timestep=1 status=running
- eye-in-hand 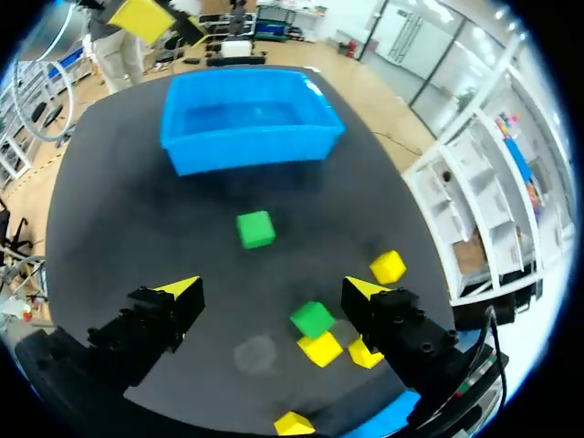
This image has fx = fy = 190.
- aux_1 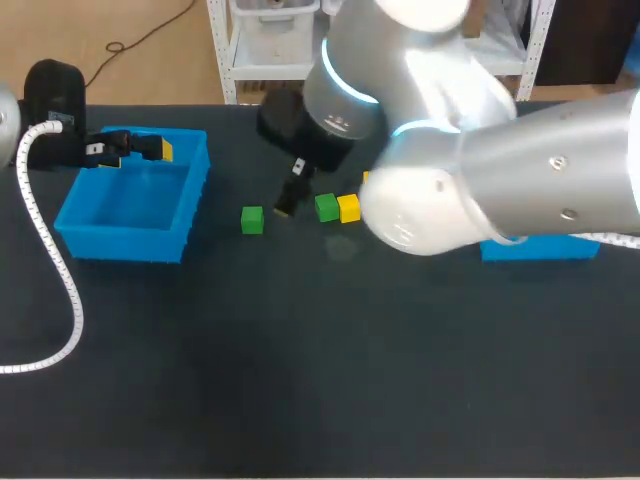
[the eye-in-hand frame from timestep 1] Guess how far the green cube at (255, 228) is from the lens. 19.4 cm
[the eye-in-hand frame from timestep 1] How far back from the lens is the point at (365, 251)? 23.4 cm
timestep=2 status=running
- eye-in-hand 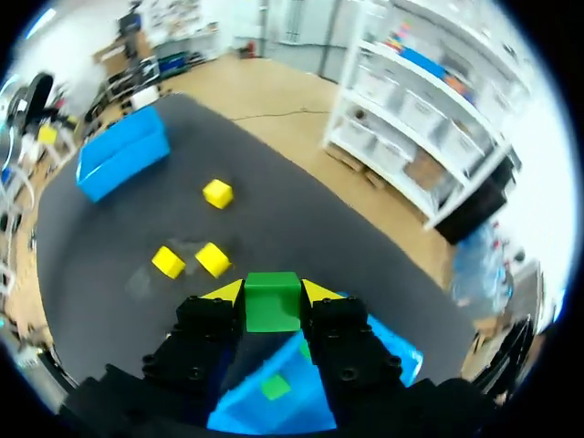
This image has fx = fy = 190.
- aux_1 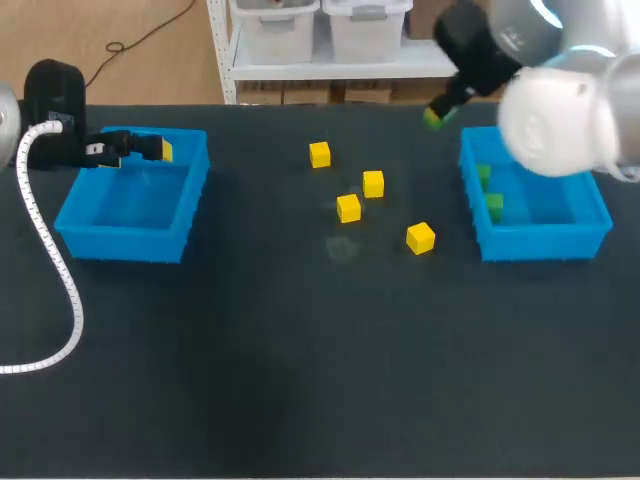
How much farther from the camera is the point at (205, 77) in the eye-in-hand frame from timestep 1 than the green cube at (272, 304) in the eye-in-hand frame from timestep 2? 13.7 cm
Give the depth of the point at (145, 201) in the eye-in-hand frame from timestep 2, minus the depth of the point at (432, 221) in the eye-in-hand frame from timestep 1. -79.7 cm
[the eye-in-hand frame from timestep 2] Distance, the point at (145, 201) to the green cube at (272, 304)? 32.9 cm
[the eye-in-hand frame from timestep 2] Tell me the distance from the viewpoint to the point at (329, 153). 150.0 cm
